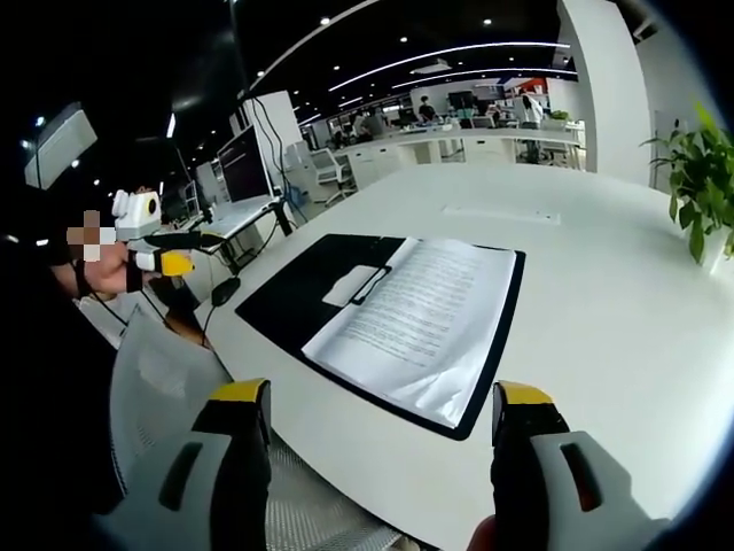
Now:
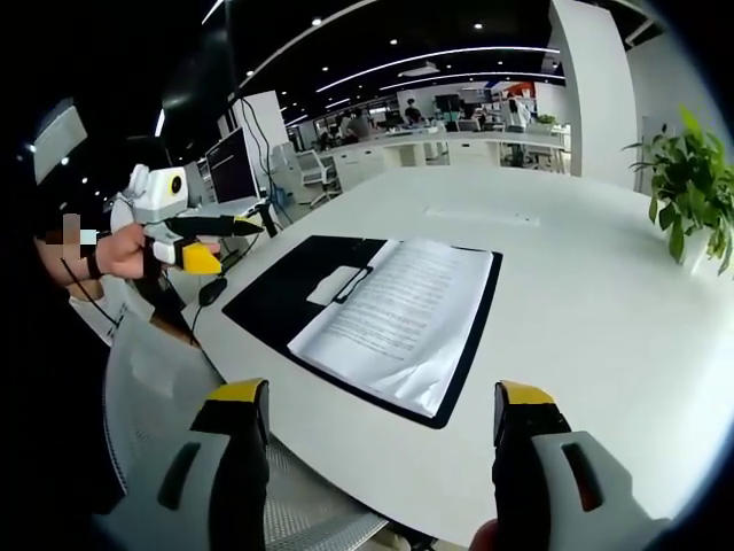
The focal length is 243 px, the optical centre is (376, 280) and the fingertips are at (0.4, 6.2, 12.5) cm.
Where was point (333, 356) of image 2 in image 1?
[349, 361]
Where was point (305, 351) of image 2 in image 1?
[320, 356]
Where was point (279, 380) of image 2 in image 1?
[291, 385]
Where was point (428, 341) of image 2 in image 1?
[450, 346]
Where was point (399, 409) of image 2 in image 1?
[420, 419]
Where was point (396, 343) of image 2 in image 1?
[417, 348]
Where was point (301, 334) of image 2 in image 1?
[316, 337]
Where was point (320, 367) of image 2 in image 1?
[336, 373]
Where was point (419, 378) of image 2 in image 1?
[441, 386]
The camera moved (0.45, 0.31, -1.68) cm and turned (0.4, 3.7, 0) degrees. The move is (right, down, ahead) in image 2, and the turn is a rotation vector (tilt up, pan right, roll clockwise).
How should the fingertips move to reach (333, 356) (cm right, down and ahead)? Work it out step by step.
In image 1: (349, 361)
Lens distortion: small
Without the rotation = (349, 361) rotated by (-0.4, -3.7, 0) degrees = (333, 364)
Shift in y = 364 − 356 = 8 px, too small to triangulate
Depth by eye ≈ 28.0 cm
Right of the camera ≈ -5.2 cm
Down from the camera ≈ 9.1 cm
Offset = (right, down, depth) − fingertips = (-5.2, 9.1, 28.0) − (0.4, 6.2, 12.5) = (-5.6, 2.9, 15.5) cm
Would the fingertips close on that exact spot? no
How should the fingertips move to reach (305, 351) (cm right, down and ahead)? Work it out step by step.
In image 1: (320, 356)
Lens distortion: small
Without the rotation = (320, 356) rotated by (-0.4, -3.7, 0) degrees = (303, 359)
Shift in y = 359 − 351 = 8 px, too small to triangulate
Depth by eye ≈ 29.7 cm
Right of the camera ≈ -9.2 cm
Down from the camera ≈ 9.2 cm
Offset = (right, down, depth) − fingertips = (-9.2, 9.2, 29.7) − (0.4, 6.2, 12.5) = (-9.6, 3.0, 17.2) cm
Would the fingertips close on that exact spot? no
